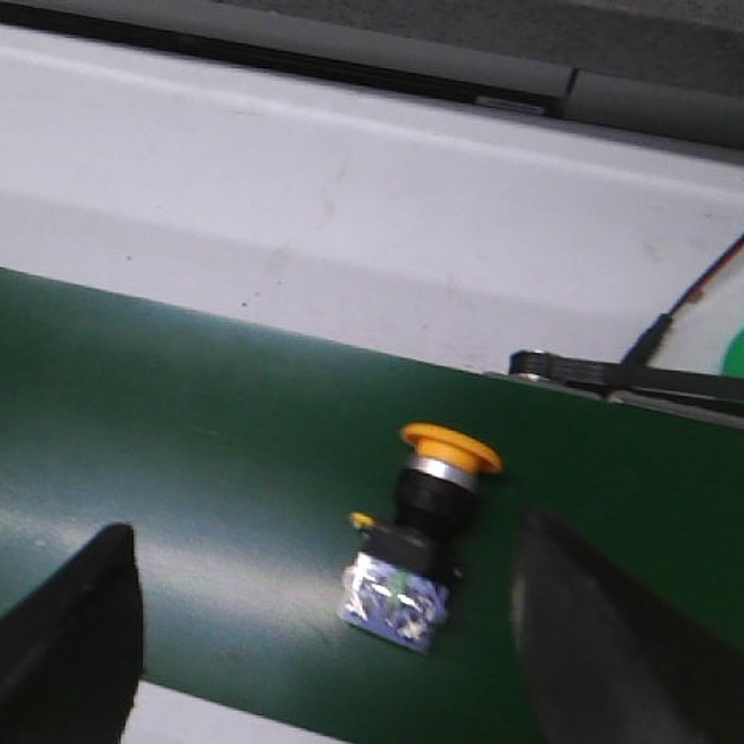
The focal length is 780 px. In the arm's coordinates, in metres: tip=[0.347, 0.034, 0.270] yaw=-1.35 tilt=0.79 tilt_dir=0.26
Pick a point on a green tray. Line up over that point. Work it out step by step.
Green tray: pixel (3, 412)
Spot straight below the gripper: (363, 664)
Gap right in the image: about -0.143 m
Gap up in the image: about 0.100 m
Image right, in the arm's axes = (cos(yaw), sin(yaw)) = (cos(-1.35), sin(-1.35)) = (0.219, -0.976)
Image up, in the arm's axes = (-sin(yaw), cos(yaw)) = (0.976, 0.219)
Move = gap right * image right + gap up * image up = -0.143 * (0.219, -0.976) + 0.100 * (0.976, 0.219) = (0.066, 0.161) m
Goal = tip + move = (0.347, 0.034) + (0.066, 0.161) = (0.413, 0.195) m
Distance to move = sqrt(0.066^2 + 0.161^2) = 0.174 m
Lined up before the move (within 0.02 m)? 0.174 >= 0.02, so no
